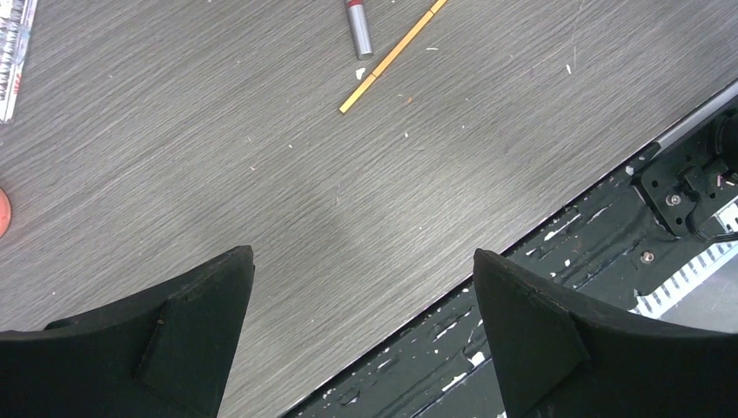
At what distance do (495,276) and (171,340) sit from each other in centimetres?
9.5

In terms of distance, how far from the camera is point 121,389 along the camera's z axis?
70mm

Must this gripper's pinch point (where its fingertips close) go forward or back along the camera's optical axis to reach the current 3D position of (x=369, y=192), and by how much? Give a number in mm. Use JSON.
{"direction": "forward", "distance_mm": 158}

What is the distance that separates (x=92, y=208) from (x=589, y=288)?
1.345ft

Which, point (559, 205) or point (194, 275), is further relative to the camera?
point (559, 205)

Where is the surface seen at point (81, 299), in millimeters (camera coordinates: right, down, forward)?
(-218, 66, 282)

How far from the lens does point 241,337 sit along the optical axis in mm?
295

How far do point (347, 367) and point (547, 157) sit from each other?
9.70 inches

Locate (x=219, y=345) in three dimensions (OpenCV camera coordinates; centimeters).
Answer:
(-4.6, 4.1, 11.5)

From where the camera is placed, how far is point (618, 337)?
63 millimetres

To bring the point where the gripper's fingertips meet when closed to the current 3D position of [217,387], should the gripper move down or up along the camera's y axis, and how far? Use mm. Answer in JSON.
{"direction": "down", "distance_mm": 36}

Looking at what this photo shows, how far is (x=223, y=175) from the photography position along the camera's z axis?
29.5 centimetres

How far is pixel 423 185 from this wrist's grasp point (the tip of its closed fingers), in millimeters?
175

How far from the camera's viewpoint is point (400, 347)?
30.9 centimetres

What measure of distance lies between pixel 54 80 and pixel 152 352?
0.307 metres

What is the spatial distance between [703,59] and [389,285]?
1.168ft

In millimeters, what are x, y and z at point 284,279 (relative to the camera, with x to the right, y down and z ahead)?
(-67, 54, 299)

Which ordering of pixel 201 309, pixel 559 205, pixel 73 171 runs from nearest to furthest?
pixel 201 309 → pixel 73 171 → pixel 559 205

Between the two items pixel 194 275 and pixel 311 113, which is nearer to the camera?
pixel 194 275

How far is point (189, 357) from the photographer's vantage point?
0.096m

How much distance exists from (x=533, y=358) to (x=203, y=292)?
0.090 meters

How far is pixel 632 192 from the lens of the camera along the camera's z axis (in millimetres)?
333

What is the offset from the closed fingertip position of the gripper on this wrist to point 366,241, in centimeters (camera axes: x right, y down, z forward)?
(0.1, 0.7, 15.8)

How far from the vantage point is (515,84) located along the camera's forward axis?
1.060 feet

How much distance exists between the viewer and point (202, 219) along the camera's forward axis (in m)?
0.293

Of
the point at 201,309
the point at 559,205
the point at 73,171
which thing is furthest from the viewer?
the point at 559,205

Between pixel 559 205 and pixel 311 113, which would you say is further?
pixel 559 205
